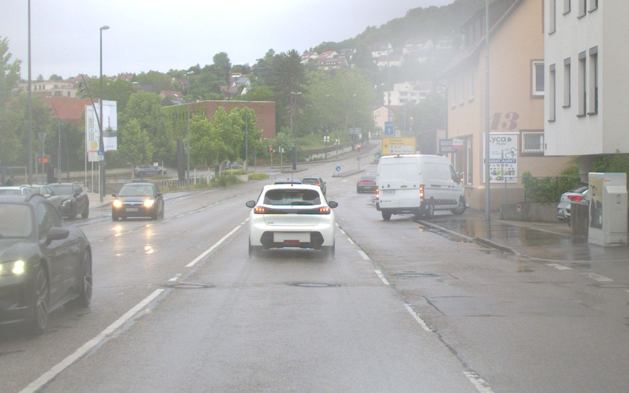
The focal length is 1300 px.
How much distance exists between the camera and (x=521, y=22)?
57249mm

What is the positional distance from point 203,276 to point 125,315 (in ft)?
18.3

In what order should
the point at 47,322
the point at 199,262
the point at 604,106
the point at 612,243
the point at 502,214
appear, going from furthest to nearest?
the point at 502,214
the point at 604,106
the point at 612,243
the point at 199,262
the point at 47,322

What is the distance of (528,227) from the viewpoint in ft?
188

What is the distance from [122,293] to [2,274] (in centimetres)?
496

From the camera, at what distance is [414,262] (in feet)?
79.1

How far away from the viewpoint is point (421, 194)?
164ft

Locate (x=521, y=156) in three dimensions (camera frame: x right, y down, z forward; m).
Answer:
(9.06, -1.74, 57.36)

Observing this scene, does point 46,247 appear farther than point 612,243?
No

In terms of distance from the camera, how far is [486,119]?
5881 centimetres

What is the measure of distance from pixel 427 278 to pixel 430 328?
6361 mm

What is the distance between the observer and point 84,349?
11.7 m

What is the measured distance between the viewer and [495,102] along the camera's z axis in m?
57.4

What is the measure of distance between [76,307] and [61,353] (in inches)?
153

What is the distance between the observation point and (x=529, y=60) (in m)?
57.3

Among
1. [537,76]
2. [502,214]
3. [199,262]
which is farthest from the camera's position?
[537,76]

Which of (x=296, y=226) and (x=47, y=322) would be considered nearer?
(x=47, y=322)

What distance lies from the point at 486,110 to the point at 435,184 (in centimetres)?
969

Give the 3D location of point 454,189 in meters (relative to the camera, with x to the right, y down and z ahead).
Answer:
(5.59, -0.26, 52.08)

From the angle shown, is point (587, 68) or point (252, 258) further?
point (587, 68)

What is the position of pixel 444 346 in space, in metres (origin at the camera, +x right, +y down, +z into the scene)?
(1.22, 1.40, 12.26)

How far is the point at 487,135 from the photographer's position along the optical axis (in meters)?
58.3

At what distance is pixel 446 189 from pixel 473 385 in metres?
41.5
